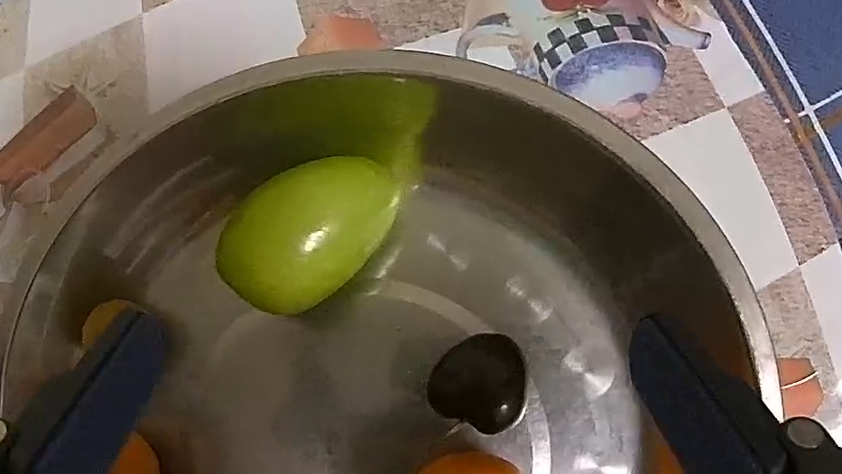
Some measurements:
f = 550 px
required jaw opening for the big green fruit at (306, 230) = 0.035 m
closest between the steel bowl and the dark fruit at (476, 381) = the dark fruit
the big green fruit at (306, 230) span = 0.052 m
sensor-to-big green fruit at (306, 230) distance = 0.141 m
